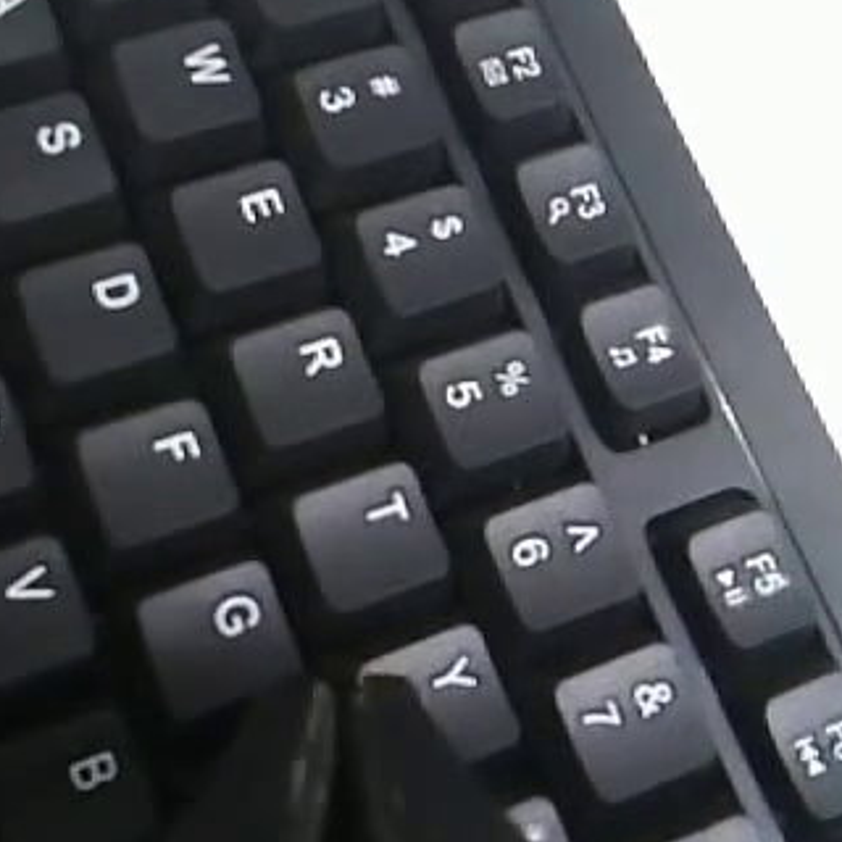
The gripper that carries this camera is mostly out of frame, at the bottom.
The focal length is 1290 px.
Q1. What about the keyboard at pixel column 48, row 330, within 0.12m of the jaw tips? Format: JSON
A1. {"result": true}

